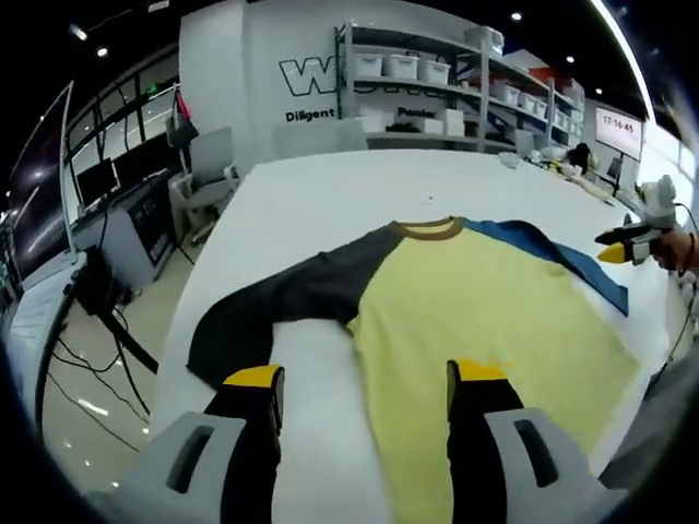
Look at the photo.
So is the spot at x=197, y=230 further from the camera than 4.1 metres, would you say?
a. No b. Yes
a
